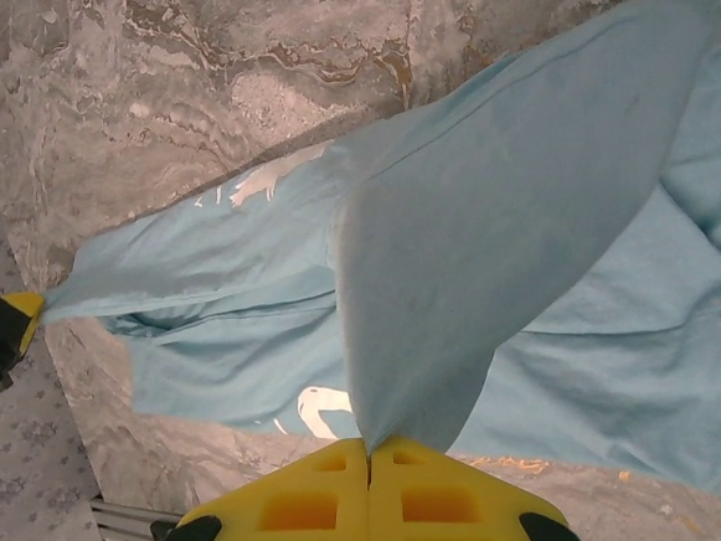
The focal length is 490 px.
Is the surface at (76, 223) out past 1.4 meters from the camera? No
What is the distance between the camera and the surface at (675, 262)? Approx. 0.241 meters
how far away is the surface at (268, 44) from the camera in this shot Approx. 0.361 meters
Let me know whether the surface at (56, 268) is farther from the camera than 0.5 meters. Yes
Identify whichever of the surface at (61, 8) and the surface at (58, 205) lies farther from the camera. The surface at (58, 205)
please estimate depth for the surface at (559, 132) Approx. 0.229 meters
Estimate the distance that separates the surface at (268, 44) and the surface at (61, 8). Approx. 0.308 meters
